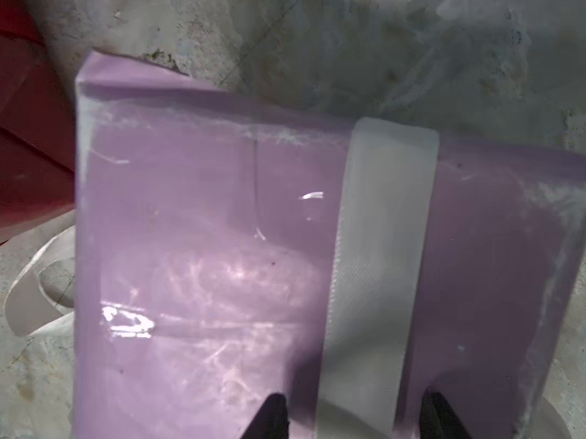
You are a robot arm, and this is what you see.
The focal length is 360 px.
Q: If a grasp were aimed at the exact centre of this view, on which side of the gripper would the white ribbon located at <383, 233> be, left or right?
A) left
B) right
A: B
Q: After a left-right mirror of this image, would the white ribbon located at <383, 233> sit in the left or right half?
A) left
B) right
A: A
